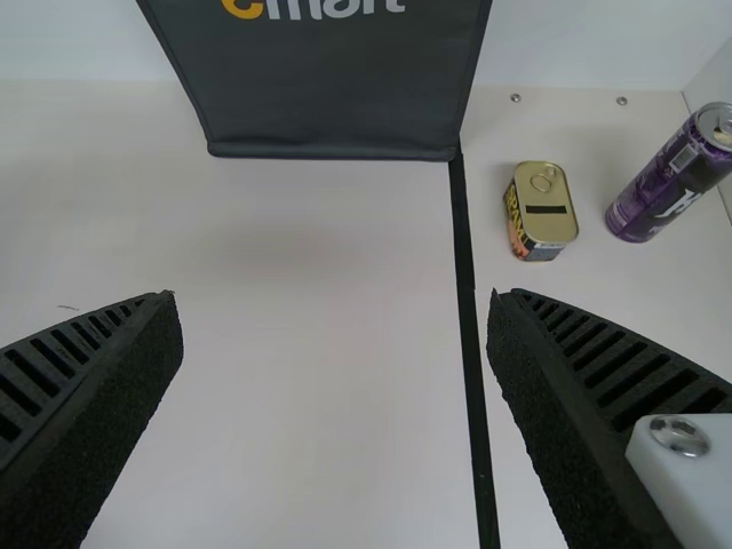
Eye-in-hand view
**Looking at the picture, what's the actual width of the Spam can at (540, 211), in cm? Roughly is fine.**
7 centimeters, roughly.

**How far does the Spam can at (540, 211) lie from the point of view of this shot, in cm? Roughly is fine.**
Roughly 46 centimeters.

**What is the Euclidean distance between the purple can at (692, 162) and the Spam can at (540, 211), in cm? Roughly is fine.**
Around 13 centimeters, point to point.

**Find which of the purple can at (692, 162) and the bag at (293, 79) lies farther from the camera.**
The bag, it's more distant.

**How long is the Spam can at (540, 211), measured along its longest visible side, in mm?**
That's around 109 millimeters.

